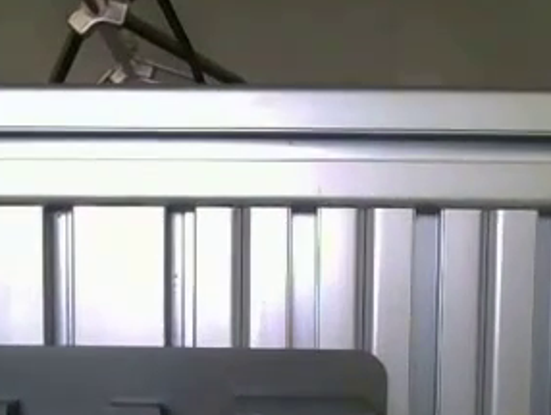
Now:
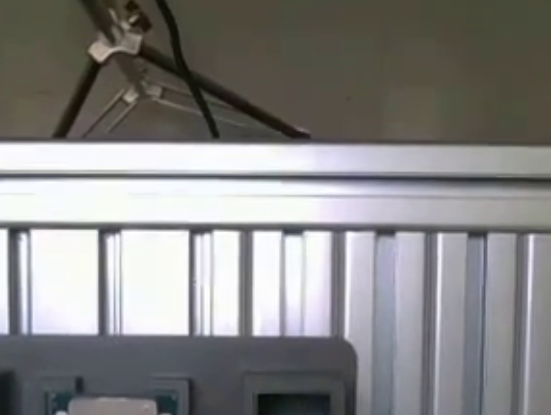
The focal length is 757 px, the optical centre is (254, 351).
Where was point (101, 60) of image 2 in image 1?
[82, 32]
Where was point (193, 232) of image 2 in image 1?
[170, 209]
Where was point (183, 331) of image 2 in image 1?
[157, 341]
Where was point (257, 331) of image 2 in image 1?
[255, 341]
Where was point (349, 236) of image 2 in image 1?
[379, 215]
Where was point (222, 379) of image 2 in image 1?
[206, 406]
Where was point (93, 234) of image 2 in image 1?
[36, 212]
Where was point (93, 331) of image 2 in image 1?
[37, 340]
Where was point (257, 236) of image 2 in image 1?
[255, 214]
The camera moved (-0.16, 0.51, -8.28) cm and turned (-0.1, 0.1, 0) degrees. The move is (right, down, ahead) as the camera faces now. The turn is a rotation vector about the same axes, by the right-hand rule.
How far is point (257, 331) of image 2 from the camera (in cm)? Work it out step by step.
In image 1: (255, 341)
Lens distortion: small
Without the rotation = (255, 341) rotated by (0.1, -0.1, 0) degrees = (254, 340)
Parallax in y = 340 - 331 = 9 px, too small to triangulate
Depth by eye: about 32.8 cm
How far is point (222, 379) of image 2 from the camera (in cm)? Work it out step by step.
In image 1: (206, 406)
Lens distortion: small
Without the rotation = (206, 406) rotated by (0.1, -0.1, 0) degrees = (205, 405)
Parallax in y = 405 - 379 = 26 px
Pixels from centre = 405 - 351 = 54 px
Depth = (focal length * move down - pixels from centre * move ahead) / parallax = (757 * 0.51 - 54 * (-8.28)) / 26 = (386.07 - (-447.12)) / 26 = 833.19 / 26 = 32.0 cm
